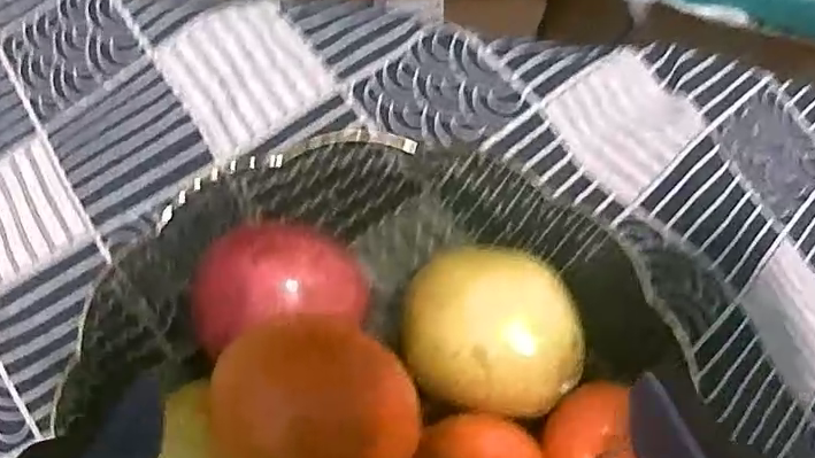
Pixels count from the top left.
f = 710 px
1. How far is the red apple @ [267, 269] from me, looking through this camera?
1: 251 millimetres 2: 680 millimetres 3: 413 millimetres
1
2. i wonder if the yellow fruit @ [490, 320] is wider than 100 millimetres
1: Yes 2: No
2
3. what depth is the yellow fruit @ [490, 320] at
1: 252 millimetres 2: 132 millimetres 3: 37 millimetres 4: 70 millimetres
1
